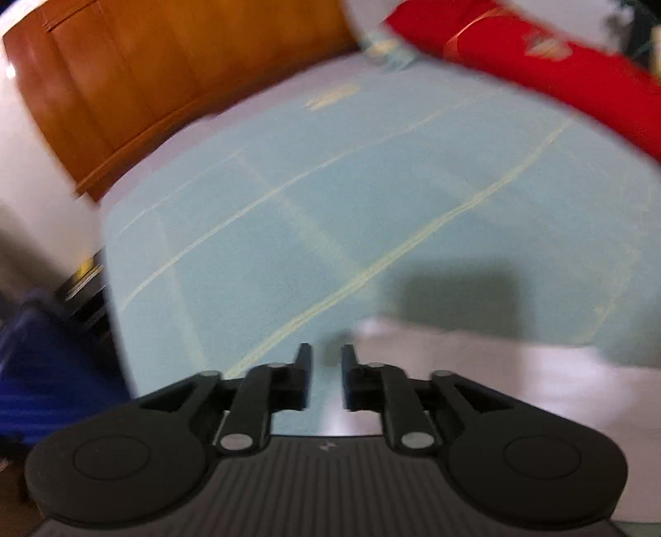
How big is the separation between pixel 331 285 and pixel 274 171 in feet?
0.682

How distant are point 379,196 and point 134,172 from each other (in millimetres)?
547

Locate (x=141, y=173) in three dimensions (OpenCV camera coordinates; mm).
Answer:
(-387, -220, 534)

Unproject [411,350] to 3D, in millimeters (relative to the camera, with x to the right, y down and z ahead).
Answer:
(61, 52, 214)

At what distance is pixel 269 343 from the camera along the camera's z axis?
24.4 cm

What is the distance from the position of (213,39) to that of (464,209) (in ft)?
2.211

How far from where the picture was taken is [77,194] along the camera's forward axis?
1.844ft

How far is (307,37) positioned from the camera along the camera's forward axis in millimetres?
617

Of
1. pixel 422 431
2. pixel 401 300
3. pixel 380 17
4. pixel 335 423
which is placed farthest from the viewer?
pixel 380 17

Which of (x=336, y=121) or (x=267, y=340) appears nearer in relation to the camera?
(x=267, y=340)

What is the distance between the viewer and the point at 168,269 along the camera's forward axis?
0.328 m

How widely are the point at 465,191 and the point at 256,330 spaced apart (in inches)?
10.06

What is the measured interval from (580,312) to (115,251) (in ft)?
1.868

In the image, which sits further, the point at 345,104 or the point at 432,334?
the point at 345,104

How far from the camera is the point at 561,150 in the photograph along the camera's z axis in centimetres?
32.2

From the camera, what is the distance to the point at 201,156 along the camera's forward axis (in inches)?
19.19

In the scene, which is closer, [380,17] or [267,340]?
[267,340]

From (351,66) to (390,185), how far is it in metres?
0.537

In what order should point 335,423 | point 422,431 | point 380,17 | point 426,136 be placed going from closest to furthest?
point 422,431
point 335,423
point 426,136
point 380,17

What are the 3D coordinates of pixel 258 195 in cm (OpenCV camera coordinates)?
(-8.5, -10.3, 36.7)

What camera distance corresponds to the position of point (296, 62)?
2.138 ft

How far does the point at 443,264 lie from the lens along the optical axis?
253 millimetres

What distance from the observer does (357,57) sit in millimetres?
695
